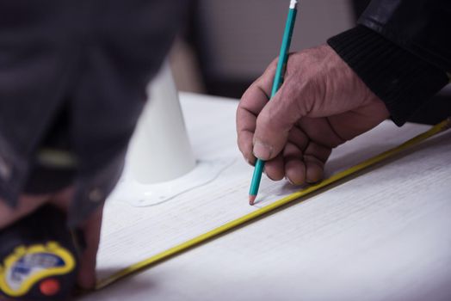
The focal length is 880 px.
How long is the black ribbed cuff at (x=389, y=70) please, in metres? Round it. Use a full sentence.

The real-world length of the black ribbed cuff at (x=389, y=70) comes to approximately 0.09 m.

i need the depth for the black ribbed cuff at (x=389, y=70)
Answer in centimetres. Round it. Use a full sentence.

From where the picture was taken, the black ribbed cuff at (x=389, y=70) is about 71 cm away.

